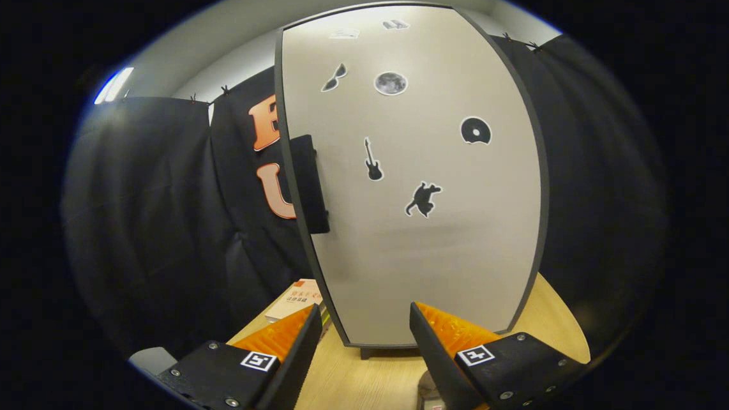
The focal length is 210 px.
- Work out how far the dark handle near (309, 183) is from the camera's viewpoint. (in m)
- The camera is 0.26 meters from the dark handle near (309, 183).
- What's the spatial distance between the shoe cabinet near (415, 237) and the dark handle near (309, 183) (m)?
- Roughly 0.16 meters.
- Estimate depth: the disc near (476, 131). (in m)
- That's 0.22 meters.
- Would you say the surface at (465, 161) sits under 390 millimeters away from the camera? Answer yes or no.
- Yes.
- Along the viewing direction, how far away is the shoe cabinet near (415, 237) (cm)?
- Its depth is about 27 centimeters.
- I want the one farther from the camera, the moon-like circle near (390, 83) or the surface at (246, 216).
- The surface at (246, 216), I'd say.
